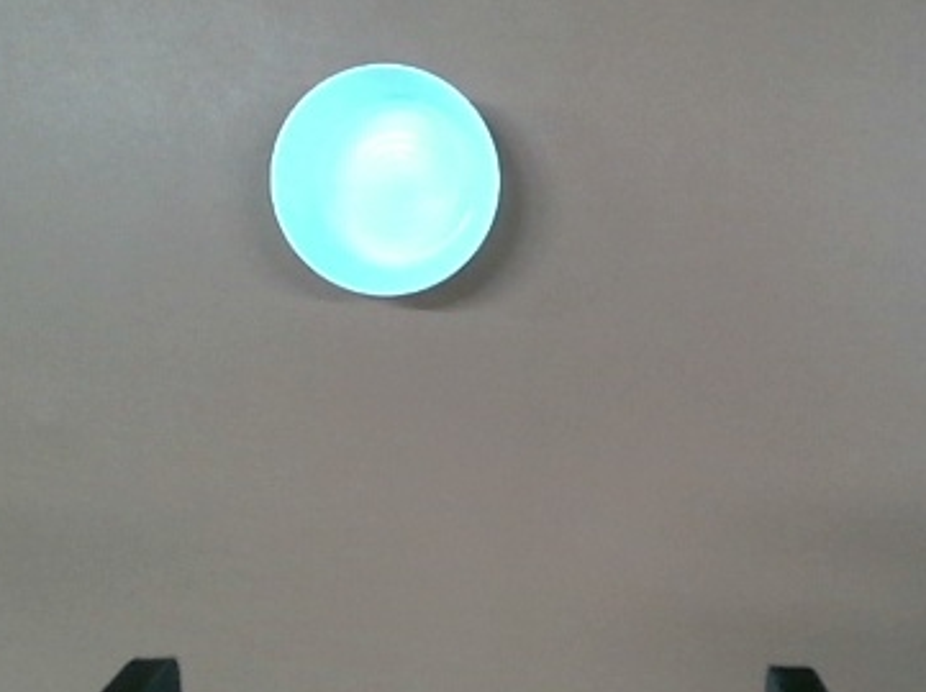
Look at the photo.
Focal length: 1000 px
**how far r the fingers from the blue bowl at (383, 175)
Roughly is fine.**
429mm

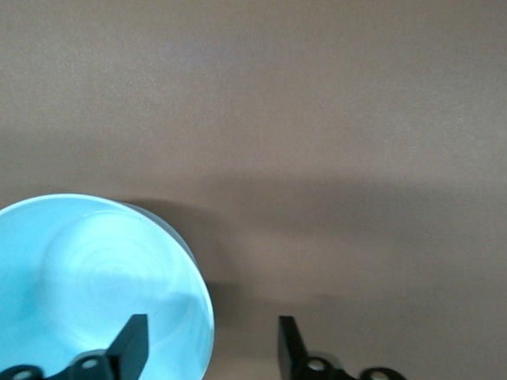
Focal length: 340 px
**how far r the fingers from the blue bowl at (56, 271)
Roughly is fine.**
96mm

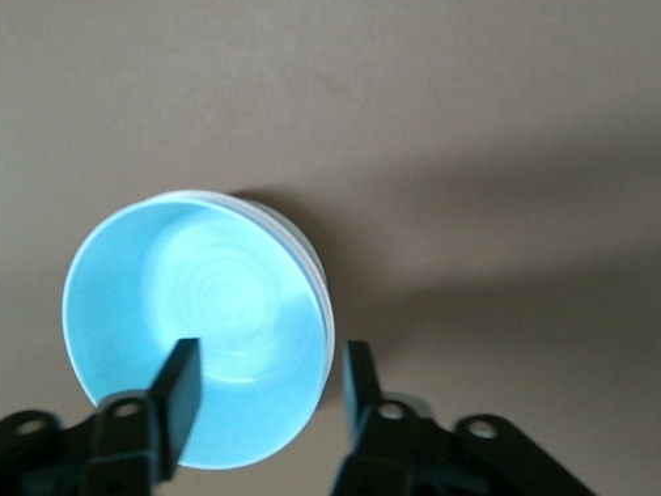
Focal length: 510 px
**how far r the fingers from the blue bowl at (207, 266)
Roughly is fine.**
96mm

